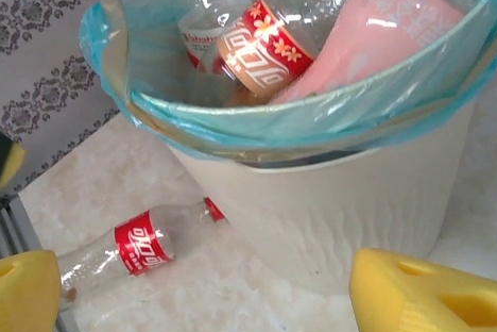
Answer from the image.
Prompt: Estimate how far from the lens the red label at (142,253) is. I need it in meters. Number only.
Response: 0.46

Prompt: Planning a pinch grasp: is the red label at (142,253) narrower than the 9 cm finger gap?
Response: yes

